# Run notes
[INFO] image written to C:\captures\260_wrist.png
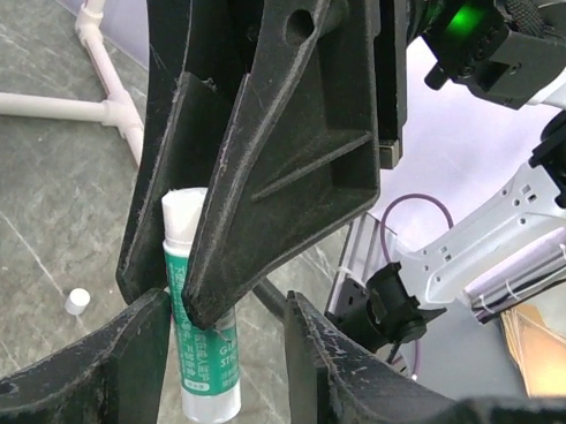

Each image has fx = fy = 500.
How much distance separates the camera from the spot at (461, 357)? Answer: 824 mm.
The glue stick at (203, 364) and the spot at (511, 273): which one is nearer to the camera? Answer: The glue stick at (203, 364).
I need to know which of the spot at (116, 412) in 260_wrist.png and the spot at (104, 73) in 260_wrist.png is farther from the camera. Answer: The spot at (104, 73) in 260_wrist.png.
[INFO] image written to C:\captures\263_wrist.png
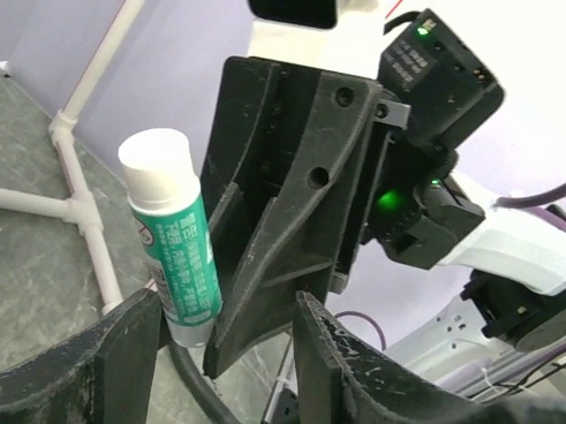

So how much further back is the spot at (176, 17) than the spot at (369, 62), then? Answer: 573 mm.
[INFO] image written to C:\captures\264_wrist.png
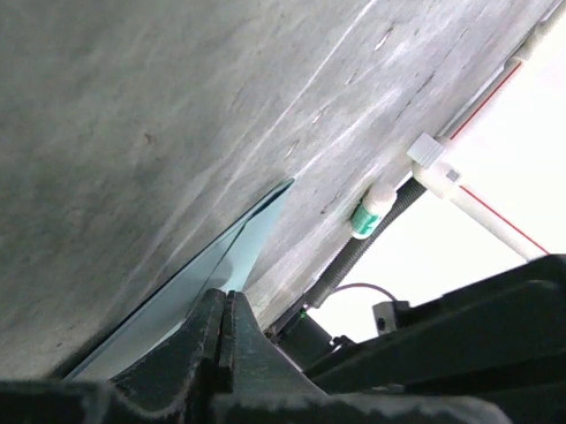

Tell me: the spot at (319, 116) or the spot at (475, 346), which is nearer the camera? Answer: The spot at (319, 116).
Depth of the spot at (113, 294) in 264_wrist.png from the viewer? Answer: 83 mm.
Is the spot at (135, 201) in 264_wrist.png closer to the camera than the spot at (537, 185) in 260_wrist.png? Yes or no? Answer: Yes.
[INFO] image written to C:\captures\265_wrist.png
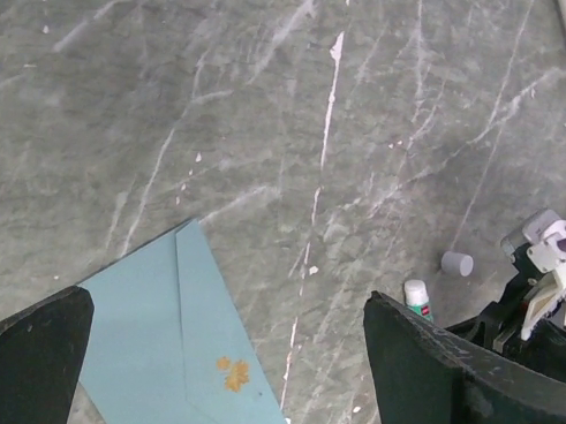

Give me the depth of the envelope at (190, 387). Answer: 330 mm.
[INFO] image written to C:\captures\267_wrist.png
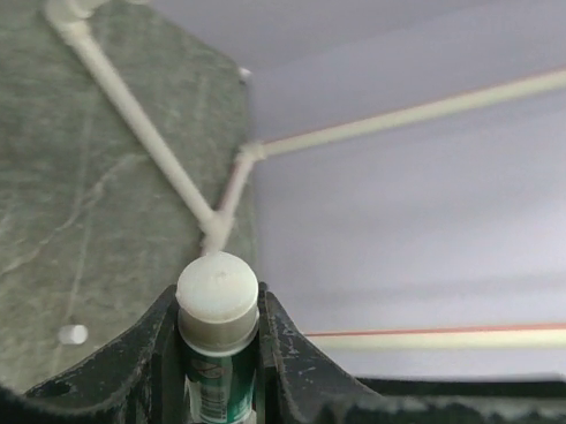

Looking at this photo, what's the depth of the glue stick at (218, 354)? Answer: 115 mm.
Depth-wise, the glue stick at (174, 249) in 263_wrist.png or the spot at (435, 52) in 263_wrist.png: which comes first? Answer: The glue stick at (174, 249) in 263_wrist.png.
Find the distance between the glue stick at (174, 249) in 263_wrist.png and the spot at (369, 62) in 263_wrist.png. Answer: 130 mm.
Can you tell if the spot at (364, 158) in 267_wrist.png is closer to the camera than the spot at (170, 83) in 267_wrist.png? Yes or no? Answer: No.
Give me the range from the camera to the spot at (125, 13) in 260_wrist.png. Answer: 831 mm.
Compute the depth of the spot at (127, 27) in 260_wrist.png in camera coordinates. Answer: 842 mm.
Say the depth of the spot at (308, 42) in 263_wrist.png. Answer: 221 mm.
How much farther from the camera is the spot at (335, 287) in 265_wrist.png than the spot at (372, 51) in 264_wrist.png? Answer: 291 mm.
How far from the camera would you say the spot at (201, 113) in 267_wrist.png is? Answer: 798 mm.
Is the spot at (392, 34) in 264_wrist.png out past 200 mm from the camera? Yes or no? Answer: No.
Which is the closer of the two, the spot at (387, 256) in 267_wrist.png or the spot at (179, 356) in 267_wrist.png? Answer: The spot at (179, 356) in 267_wrist.png.
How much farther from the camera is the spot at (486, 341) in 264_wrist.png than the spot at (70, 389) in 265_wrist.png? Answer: 33 mm.
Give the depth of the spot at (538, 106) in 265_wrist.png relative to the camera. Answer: 536 mm.
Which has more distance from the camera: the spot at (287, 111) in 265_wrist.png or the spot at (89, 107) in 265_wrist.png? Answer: The spot at (287, 111) in 265_wrist.png.
